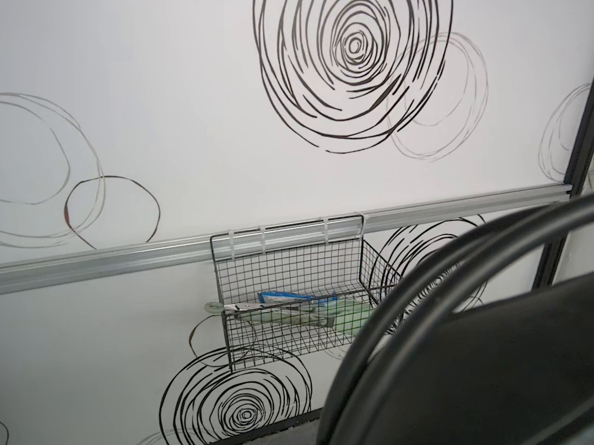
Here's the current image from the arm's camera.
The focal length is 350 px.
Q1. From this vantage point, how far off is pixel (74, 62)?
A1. Approx. 47 centimetres.

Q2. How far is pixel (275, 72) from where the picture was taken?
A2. Approx. 53 centimetres.

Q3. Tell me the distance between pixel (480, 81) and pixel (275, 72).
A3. Approx. 37 centimetres.

